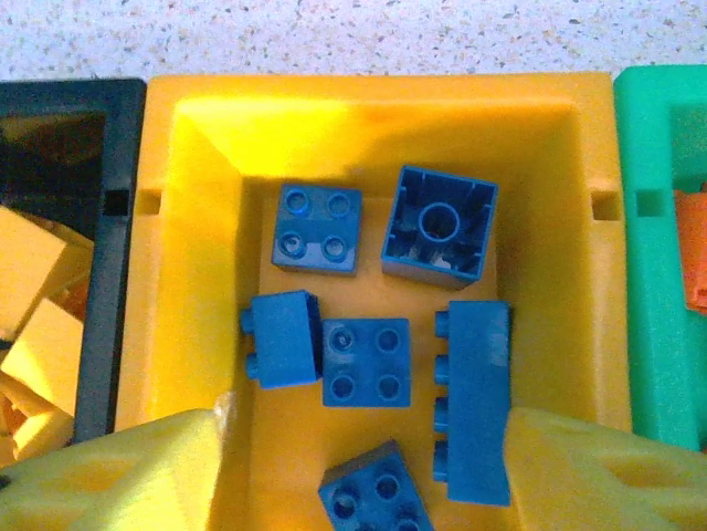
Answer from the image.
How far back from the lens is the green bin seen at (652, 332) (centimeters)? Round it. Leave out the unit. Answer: 10
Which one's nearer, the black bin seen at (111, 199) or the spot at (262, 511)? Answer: black bin seen at (111, 199)
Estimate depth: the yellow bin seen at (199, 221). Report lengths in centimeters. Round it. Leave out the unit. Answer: 12
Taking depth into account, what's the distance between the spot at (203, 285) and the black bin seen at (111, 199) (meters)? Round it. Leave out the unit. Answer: 0.03
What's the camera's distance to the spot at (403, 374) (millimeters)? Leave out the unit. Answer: 153
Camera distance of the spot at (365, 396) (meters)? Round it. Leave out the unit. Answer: 0.15
